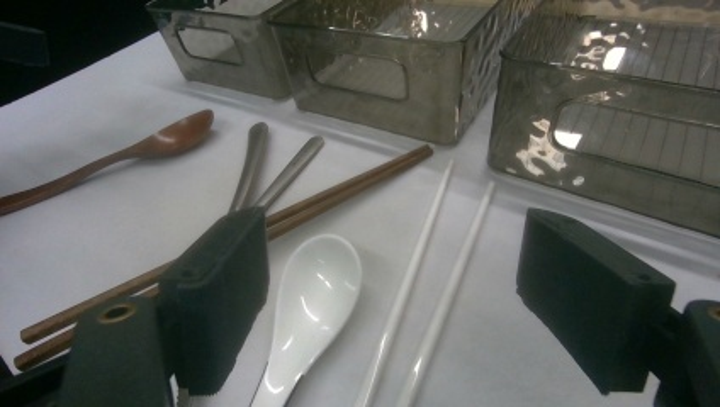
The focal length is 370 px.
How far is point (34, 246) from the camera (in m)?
0.25
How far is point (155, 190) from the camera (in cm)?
27.7
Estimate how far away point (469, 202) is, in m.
0.23
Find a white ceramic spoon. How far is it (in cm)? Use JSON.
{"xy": [309, 294], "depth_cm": 18.3}
